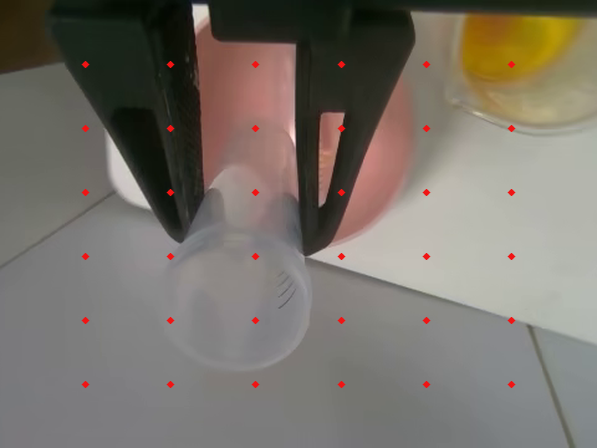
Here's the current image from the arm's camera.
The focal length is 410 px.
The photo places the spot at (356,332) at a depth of 29.3 centimetres.
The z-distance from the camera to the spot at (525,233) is 29.8 centimetres.
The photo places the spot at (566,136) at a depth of 26.1 centimetres.
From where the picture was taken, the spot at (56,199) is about 35.5 centimetres away.
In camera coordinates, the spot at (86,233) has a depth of 33.5 centimetres.
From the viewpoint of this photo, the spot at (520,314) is 33.0 centimetres away.
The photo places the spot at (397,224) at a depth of 32.1 centimetres.
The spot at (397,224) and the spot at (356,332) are 9.0 centimetres apart.
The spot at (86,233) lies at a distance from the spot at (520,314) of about 36.5 centimetres.
